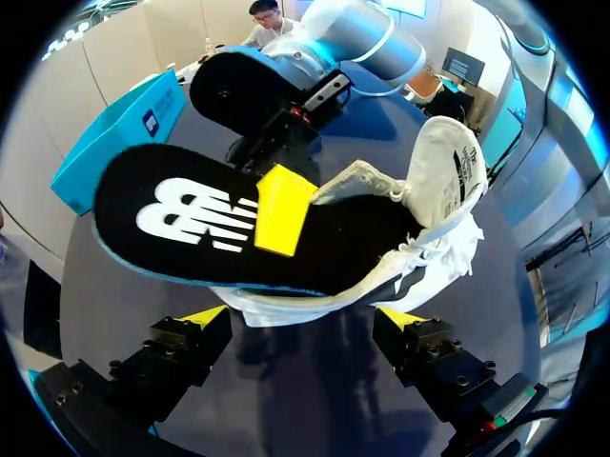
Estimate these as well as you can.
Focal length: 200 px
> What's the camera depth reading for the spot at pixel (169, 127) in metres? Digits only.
0.366
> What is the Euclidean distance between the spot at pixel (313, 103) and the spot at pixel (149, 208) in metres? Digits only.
0.115
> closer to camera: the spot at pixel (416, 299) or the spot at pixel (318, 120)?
spot at pixel (318, 120)
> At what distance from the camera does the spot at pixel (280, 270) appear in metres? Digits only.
0.095
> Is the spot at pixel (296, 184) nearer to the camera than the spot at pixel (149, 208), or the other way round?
spot at pixel (149, 208)
